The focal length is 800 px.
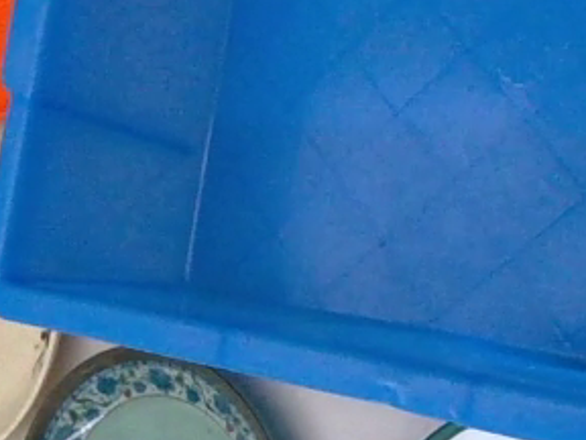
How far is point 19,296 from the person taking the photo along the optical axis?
10.67 inches

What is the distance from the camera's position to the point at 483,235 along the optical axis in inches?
11.18

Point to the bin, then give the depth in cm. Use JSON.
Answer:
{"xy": [528, 100], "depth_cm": 28.1}

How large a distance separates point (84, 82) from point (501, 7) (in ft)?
0.511

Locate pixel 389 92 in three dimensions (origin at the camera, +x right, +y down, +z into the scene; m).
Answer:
(0.038, -0.050, 0.311)

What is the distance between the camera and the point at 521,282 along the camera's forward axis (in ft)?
0.900

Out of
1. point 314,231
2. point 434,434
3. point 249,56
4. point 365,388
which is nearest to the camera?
point 365,388

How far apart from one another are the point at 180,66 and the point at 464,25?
0.387 feet

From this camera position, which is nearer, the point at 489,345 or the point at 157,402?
the point at 489,345

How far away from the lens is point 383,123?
0.311 meters

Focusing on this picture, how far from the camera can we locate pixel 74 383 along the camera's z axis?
0.365 m

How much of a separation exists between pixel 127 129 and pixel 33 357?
14.3cm

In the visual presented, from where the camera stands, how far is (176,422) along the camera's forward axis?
1.137ft

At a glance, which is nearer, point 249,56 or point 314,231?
point 314,231

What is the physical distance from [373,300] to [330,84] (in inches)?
3.53

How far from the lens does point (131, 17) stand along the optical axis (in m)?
0.313

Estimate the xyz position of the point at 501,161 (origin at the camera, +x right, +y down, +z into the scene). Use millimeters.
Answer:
(76, -21, 284)

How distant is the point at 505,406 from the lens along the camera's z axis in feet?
0.595
